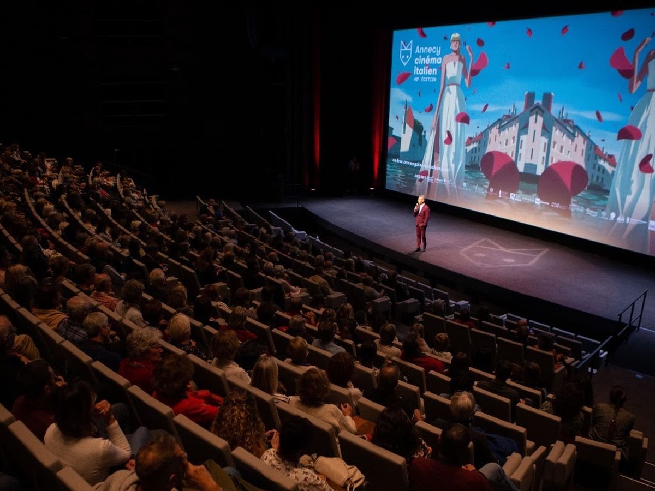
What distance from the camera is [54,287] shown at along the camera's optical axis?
158 inches

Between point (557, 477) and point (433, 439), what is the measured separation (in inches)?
30.8

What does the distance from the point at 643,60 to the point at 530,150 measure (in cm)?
255

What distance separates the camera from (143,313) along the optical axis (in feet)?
14.5

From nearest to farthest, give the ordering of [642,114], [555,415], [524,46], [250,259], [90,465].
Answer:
[90,465], [555,415], [250,259], [642,114], [524,46]

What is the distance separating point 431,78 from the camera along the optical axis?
13.6 meters

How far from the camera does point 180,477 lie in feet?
6.73

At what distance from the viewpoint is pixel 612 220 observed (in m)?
10.2

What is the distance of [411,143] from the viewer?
14679 mm

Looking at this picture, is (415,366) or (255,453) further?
(415,366)

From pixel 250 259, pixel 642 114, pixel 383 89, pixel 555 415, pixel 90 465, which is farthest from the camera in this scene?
pixel 383 89

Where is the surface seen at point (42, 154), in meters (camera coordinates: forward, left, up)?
(12.85, 6.67, 2.14)

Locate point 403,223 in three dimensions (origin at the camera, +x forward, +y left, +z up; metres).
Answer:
(13.10, -1.74, 0.51)

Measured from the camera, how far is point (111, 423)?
2.46 meters

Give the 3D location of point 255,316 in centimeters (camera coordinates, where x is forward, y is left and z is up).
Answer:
(520, 67, -66)

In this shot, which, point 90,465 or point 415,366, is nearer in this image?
point 90,465

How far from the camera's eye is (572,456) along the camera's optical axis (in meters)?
3.33

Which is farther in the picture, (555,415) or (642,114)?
(642,114)

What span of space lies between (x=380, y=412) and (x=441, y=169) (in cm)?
1143

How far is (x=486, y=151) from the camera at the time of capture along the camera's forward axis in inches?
489

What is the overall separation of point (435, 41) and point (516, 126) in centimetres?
322

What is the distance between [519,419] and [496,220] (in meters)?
9.24

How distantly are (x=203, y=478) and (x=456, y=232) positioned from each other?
423 inches
